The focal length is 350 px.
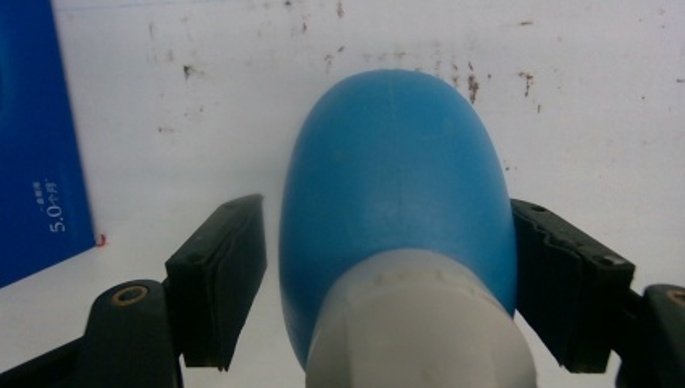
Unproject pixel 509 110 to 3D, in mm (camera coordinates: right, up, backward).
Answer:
(106, 53, -222)

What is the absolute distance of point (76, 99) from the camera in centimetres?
22.7

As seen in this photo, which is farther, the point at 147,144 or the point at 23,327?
the point at 23,327

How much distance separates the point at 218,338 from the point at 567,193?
238 millimetres

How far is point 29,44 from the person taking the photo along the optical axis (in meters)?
0.20

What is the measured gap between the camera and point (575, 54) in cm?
21.4

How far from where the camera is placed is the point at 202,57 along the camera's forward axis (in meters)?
0.22

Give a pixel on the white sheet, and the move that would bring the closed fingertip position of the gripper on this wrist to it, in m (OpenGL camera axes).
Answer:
(201, 105), offset (-0.101, 0.065, -0.113)

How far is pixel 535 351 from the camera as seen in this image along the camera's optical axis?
25.5 centimetres

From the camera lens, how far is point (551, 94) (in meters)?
0.22

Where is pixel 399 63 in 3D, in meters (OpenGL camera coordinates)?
(0.035, 0.081, -0.218)

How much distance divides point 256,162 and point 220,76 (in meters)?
0.06

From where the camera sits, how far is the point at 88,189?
23.9 centimetres

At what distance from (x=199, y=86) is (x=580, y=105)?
24.3 centimetres

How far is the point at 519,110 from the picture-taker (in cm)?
22.2

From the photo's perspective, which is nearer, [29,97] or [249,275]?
[249,275]

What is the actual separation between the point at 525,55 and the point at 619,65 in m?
0.06

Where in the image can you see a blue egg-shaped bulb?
(396, 185)
